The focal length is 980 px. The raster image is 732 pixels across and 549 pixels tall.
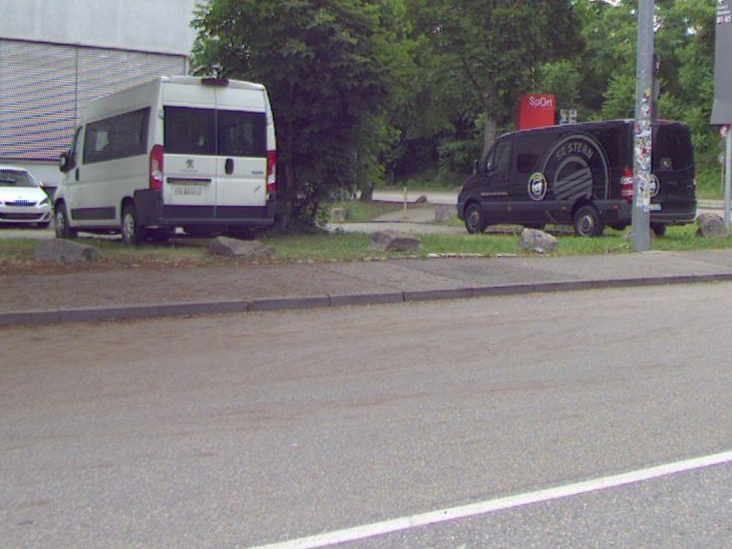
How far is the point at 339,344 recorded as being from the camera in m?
8.38

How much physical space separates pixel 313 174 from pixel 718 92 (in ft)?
29.8

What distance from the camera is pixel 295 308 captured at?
1028cm

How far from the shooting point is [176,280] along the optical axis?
435 inches

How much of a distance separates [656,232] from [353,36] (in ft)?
22.1

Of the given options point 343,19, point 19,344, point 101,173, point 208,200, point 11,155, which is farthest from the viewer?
point 11,155

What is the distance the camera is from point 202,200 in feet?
47.1

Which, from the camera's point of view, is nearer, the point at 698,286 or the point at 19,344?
the point at 19,344

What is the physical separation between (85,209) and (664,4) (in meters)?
48.0

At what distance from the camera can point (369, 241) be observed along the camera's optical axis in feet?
49.0

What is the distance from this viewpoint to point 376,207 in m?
30.7

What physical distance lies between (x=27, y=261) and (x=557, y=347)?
665 cm

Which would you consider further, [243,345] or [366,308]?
[366,308]

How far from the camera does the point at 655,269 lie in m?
13.9

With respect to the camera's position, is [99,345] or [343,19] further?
[343,19]

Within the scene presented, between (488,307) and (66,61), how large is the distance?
21949 mm

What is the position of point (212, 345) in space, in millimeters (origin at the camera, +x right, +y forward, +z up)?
(-1290, 8275, -561)

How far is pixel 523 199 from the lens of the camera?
824 inches

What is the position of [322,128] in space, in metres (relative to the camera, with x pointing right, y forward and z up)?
(-0.83, 18.18, 2.63)

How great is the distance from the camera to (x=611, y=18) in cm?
5891

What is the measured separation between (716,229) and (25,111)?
63.6ft

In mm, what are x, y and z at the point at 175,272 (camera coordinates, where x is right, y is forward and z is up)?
(-2256, 11590, 32)

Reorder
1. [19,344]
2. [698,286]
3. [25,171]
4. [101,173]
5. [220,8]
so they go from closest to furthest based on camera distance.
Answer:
[19,344], [698,286], [101,173], [220,8], [25,171]
